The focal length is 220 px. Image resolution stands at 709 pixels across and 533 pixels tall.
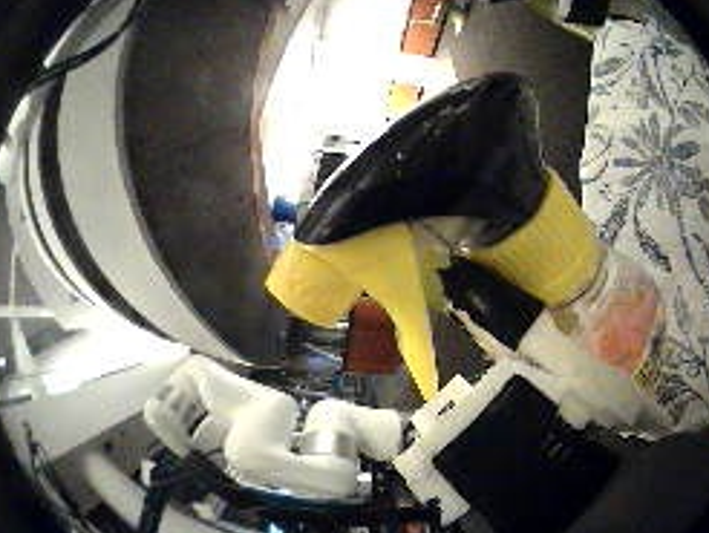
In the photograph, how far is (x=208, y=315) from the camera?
2.295 m

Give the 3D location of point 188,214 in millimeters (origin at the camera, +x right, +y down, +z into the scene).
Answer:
(-1534, -492, 1730)

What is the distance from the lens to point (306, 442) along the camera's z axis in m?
0.274

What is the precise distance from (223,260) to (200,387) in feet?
8.177

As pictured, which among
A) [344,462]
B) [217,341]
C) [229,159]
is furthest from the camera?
[217,341]

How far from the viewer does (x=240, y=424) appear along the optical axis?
10.17 inches

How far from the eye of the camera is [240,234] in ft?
8.728

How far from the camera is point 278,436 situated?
0.860 feet

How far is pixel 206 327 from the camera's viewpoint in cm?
225.1

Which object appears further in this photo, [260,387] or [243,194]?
[243,194]

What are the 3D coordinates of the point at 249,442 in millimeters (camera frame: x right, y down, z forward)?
(-153, 238, 230)

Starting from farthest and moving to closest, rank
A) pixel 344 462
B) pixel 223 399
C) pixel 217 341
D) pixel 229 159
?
pixel 217 341 > pixel 229 159 > pixel 223 399 > pixel 344 462

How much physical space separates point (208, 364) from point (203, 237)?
7.060 feet

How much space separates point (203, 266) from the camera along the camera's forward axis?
2.094 meters

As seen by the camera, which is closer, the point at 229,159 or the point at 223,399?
the point at 223,399

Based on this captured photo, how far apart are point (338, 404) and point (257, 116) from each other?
9.867 feet

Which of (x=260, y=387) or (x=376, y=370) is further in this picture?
(x=376, y=370)

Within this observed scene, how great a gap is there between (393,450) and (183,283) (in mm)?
2321

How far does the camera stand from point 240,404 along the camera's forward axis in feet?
0.984

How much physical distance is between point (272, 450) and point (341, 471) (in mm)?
99

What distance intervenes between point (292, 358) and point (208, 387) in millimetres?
5575

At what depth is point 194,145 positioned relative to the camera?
1.498 m

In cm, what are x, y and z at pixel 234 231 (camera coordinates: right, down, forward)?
(-147.9, -43.6, 252.9)
